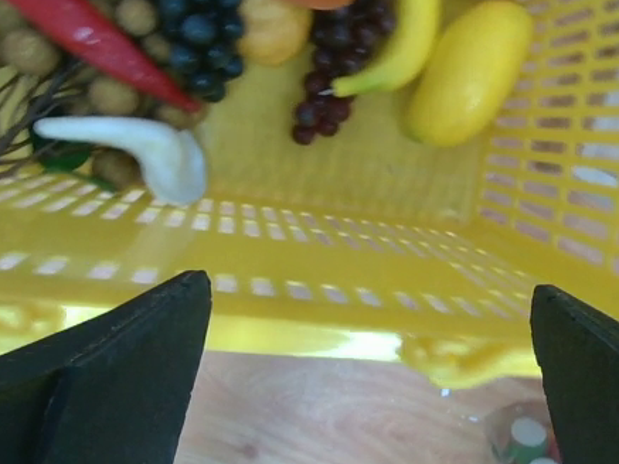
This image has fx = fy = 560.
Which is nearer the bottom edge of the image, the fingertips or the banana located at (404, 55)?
the fingertips
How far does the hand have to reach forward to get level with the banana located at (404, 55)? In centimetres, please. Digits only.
26.5
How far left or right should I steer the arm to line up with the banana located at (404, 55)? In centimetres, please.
right 1.9
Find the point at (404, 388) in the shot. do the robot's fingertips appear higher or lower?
higher
